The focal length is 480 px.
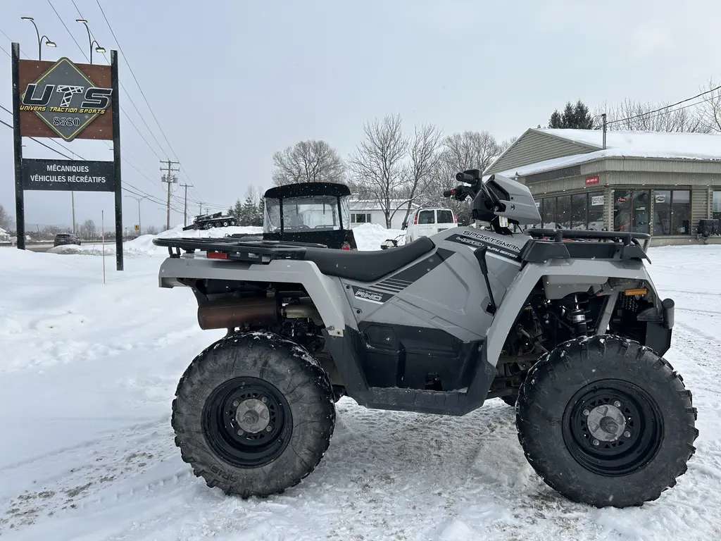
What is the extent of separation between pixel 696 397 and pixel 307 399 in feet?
11.4

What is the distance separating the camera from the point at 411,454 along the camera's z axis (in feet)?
10.6

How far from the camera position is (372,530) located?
2.39 meters

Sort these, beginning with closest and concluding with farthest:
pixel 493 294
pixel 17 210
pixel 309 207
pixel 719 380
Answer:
pixel 493 294 → pixel 719 380 → pixel 309 207 → pixel 17 210

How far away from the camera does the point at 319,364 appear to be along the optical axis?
279cm

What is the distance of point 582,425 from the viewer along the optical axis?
2.56 metres

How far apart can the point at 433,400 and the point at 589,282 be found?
110cm

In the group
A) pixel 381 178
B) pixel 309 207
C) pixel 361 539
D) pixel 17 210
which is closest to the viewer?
pixel 361 539

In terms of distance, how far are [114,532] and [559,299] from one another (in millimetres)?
2696

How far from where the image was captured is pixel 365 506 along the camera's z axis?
102 inches

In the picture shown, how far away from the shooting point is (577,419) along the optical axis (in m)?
2.55

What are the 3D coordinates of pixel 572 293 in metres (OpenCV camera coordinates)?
(1.25, 0.14, 2.81)

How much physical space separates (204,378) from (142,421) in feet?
4.97

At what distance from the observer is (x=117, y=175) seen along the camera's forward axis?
13711 millimetres

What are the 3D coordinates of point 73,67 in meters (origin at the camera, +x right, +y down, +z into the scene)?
(-8.02, -5.68, 13.31)

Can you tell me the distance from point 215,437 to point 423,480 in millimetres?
1257

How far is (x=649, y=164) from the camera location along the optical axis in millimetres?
21094

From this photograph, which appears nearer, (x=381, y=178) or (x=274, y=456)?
(x=274, y=456)

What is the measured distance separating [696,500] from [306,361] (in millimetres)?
2236

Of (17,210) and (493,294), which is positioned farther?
(17,210)

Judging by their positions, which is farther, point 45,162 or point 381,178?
point 381,178

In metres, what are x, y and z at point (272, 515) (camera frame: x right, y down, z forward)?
(-0.46, 1.28, 2.50)

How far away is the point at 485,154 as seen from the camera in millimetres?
55438
